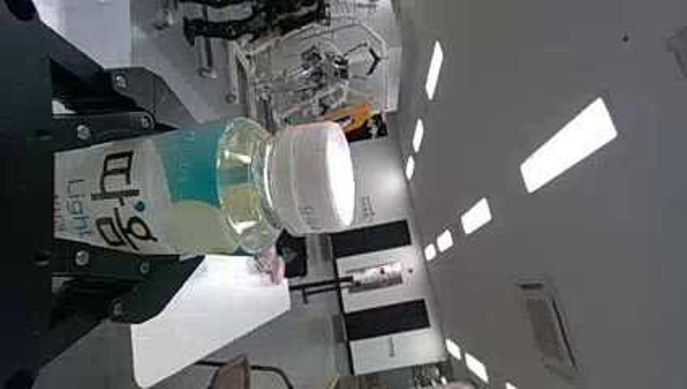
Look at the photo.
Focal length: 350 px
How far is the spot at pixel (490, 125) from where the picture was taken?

3.88 meters

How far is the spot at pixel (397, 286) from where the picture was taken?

8.27 meters

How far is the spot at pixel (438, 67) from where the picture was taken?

5.21 meters

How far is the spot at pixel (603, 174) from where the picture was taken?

2.25 meters

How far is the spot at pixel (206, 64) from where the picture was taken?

3.03 meters

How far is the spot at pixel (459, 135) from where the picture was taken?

4.85 meters

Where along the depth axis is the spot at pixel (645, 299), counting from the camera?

2.06 meters

